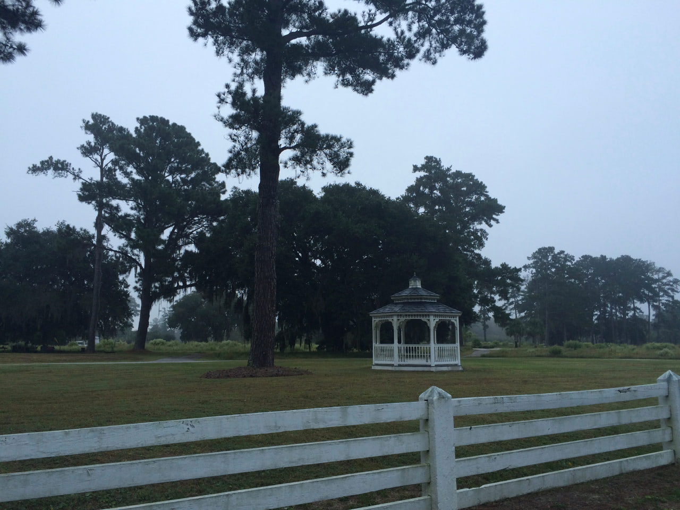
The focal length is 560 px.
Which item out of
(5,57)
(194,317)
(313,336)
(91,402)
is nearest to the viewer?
(91,402)

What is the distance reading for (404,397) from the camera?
10.6 m

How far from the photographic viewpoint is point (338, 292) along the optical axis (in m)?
35.5

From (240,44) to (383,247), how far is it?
67.8 feet

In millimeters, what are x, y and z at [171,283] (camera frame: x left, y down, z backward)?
(11978, 2025, -40031)

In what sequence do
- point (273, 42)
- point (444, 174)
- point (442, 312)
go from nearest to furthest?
1. point (273, 42)
2. point (442, 312)
3. point (444, 174)

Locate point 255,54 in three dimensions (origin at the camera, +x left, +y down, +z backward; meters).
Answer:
(2.83, -6.73, -18.86)

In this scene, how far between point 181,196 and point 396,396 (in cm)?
3268

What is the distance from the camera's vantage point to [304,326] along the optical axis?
37500 mm

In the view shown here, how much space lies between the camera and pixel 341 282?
1458 inches

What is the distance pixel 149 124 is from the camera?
40.9 meters

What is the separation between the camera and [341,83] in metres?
19.9

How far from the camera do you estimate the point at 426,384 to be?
45.1ft

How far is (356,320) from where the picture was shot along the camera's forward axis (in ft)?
119

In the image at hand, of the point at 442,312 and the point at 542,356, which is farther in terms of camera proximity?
the point at 542,356

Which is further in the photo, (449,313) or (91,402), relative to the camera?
(449,313)

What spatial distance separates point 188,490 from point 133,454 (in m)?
1.11

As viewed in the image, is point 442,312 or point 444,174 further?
point 444,174

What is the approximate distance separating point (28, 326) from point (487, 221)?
144 ft

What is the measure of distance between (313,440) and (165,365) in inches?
671

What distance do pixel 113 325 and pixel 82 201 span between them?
13826 millimetres

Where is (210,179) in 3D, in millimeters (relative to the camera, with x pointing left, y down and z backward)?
(9733, -5656, -42281)

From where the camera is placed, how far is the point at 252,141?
1684cm
